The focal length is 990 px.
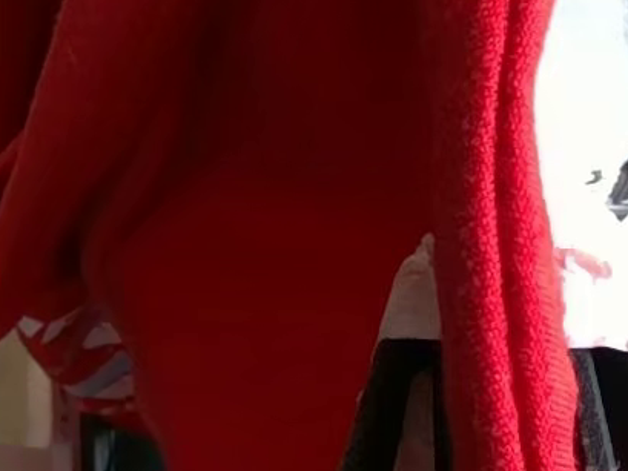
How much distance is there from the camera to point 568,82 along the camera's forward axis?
1.085 metres

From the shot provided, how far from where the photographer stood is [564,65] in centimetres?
108.9

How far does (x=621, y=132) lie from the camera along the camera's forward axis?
42.20 inches

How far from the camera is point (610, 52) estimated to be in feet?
3.597

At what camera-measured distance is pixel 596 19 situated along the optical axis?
1.107 m
